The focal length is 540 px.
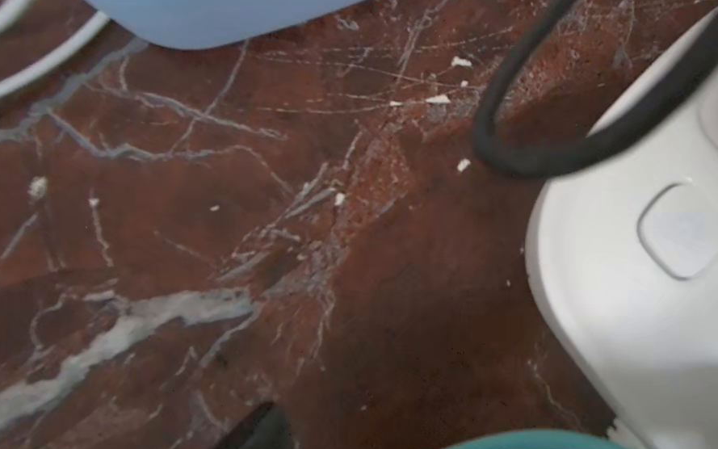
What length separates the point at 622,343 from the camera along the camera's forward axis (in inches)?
3.81

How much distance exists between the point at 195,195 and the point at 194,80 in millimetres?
27

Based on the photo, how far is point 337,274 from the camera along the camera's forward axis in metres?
0.139

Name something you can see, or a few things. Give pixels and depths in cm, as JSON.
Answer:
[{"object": "white socket", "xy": [715, 315], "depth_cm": 9.3}]

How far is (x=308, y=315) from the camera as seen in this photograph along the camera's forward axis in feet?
0.456

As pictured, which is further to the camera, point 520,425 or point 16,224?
point 16,224

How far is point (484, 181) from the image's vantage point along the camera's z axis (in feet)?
0.439

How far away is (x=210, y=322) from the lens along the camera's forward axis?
5.64 inches

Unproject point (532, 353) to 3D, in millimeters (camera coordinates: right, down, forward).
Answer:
(41, 28, 128)

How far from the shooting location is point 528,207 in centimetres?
13.1

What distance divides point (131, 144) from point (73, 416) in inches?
2.19

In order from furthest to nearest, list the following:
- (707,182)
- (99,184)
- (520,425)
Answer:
(99,184)
(520,425)
(707,182)

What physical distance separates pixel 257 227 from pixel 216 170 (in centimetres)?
1.7

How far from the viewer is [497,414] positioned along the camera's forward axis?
12.8cm

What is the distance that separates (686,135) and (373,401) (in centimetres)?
8.8

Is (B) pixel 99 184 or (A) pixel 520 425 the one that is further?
(B) pixel 99 184

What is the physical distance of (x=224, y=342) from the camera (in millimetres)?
142

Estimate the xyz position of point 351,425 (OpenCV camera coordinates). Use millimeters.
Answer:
(0, 41, 135)
